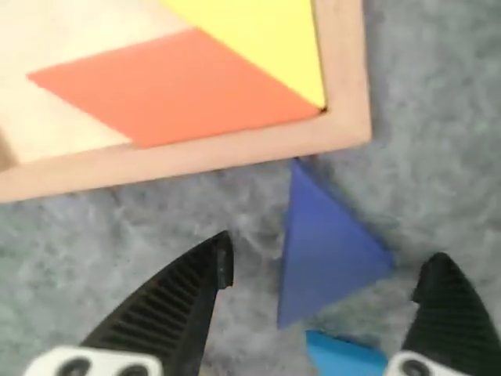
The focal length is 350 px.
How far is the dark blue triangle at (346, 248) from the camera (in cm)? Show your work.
Real size ≈ 3.3 cm
Edge pixels: (284, 243), (390, 253)
Size in pixels = sqrt((390 - 284)^2 + (253 - 243)^2) = 106 px
Distance from the camera = focal length * real size / size in pixels = 350 * 3.3 / 106 = 10.9 cm
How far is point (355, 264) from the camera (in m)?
0.117
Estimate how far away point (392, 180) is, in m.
0.107
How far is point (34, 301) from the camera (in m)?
0.154
